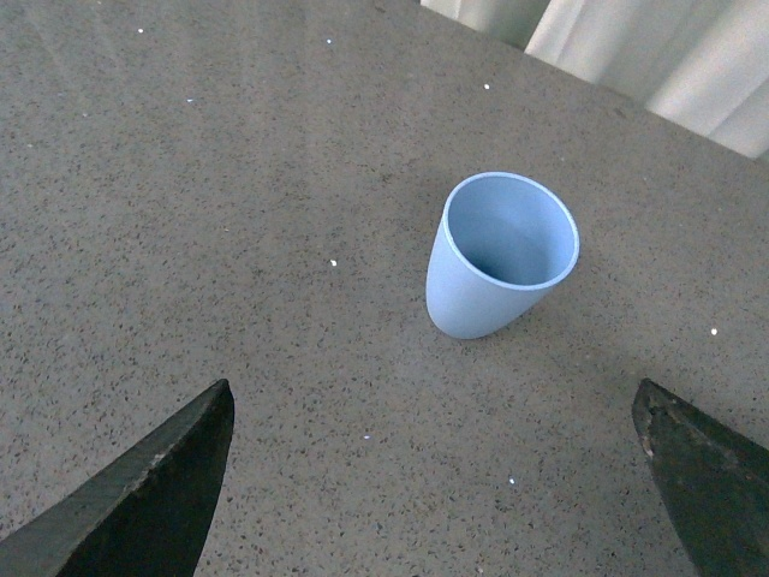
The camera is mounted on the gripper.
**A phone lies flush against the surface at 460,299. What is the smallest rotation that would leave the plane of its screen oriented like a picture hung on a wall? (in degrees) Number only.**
9

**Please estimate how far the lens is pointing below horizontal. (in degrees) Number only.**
58

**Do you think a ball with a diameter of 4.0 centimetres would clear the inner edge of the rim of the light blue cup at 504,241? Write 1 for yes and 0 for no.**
1

